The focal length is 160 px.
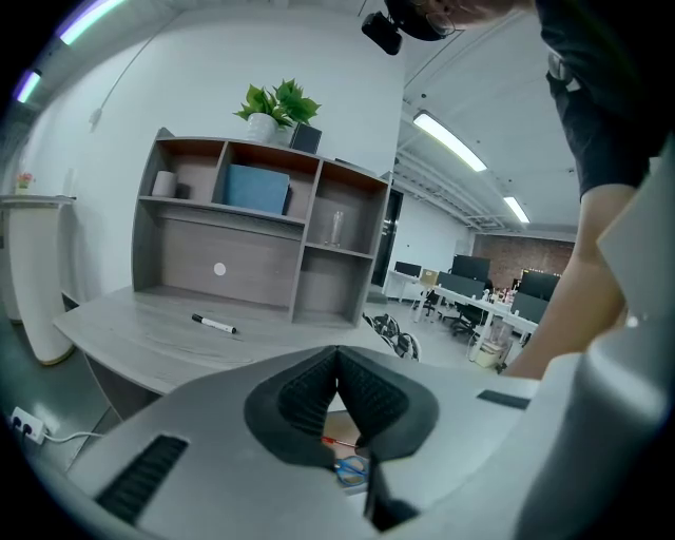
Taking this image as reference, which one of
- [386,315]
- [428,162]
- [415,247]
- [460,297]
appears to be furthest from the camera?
[415,247]

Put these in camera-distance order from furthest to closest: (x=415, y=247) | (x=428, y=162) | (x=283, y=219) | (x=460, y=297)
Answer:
(x=415, y=247) → (x=428, y=162) → (x=460, y=297) → (x=283, y=219)

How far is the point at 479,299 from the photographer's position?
166.2 cm

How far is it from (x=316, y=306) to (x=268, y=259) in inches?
10.89

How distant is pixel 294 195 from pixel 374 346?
603 mm

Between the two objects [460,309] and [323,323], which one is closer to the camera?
[323,323]

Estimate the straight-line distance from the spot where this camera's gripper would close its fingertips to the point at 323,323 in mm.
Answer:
482

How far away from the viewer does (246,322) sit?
443 mm

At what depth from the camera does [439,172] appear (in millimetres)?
2373

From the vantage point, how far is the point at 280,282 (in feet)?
2.00

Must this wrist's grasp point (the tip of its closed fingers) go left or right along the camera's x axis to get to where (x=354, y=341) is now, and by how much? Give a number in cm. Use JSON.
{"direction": "right", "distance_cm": 5.5}

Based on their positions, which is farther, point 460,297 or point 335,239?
point 460,297

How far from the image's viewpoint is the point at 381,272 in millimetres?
3638

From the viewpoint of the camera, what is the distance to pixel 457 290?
6.580 ft

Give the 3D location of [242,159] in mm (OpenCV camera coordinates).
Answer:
(-345, -405, 469)

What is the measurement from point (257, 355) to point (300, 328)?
0.601ft

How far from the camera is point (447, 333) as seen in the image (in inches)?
92.95

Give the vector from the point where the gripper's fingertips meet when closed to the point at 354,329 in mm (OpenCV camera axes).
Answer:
(64, 170, 454)

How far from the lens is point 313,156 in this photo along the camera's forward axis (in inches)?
17.02

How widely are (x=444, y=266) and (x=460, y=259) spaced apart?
7.421 ft

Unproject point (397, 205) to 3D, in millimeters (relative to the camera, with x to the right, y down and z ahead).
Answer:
(1438, -1497, 3423)

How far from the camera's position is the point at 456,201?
320.1 centimetres

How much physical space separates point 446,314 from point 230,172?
4340 millimetres

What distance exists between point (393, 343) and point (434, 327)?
2014mm

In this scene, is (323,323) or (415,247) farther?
(415,247)

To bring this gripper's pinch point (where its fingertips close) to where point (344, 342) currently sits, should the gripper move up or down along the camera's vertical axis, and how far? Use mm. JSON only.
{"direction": "down", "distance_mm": 173}

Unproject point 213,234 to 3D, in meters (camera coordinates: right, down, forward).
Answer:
(-0.462, -0.131, 0.511)
